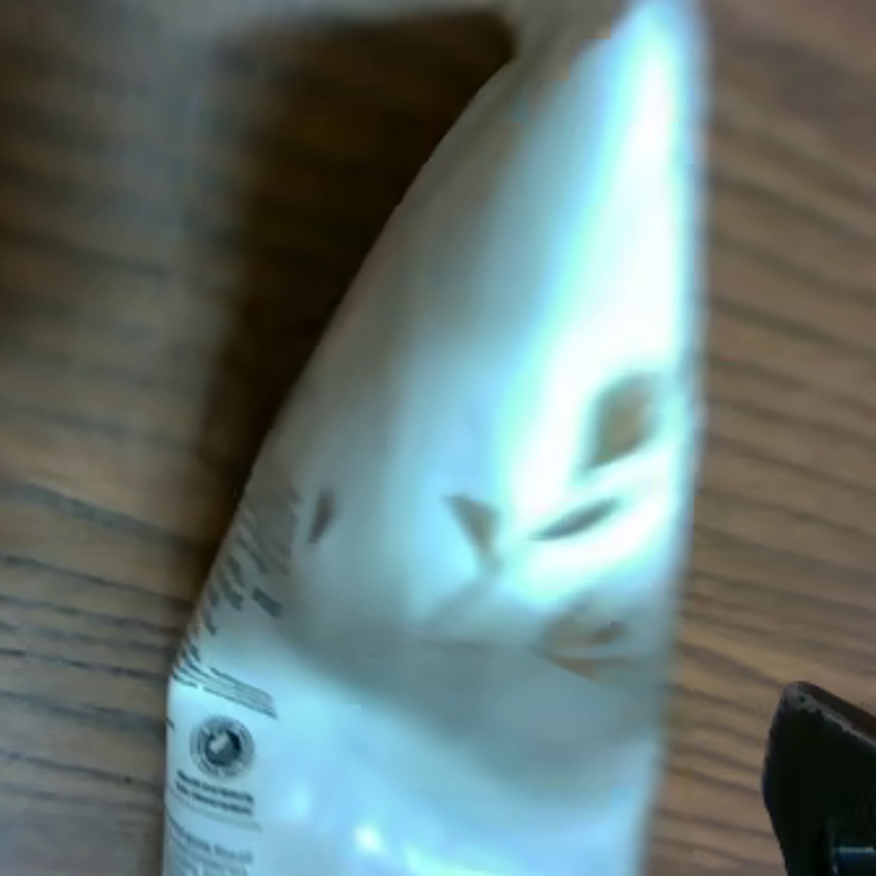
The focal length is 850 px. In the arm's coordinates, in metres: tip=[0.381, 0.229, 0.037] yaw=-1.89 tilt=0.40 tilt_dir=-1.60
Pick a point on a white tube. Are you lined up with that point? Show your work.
White tube: pixel (456, 580)
Where the gripper would land: (322, 680)
Offset right in the picture ≈ 0.013 m
Offset up in the picture ≈ 0.015 m
Picture right, in the arm's axes = (cos(yaw), sin(yaw)) = (cos(-1.89), sin(-1.89)) = (-0.314, -0.949)
Picture up, in the arm's axes = (-sin(yaw), cos(yaw)) = (0.949, -0.314)
Move = offset right · picture right + offset up · picture up = 0.013 · (-0.314, -0.949) + 0.015 · (0.949, -0.314) = (0.010, -0.017) m
Goal = tip + move = (0.381, 0.229) + (0.010, -0.017) = (0.391, 0.212) m
Distance to move = √(0.010² + (-0.017)²) = 0.01972 m
Lined up (within 0.02 m)? 0.01972 < 0.02, so yes
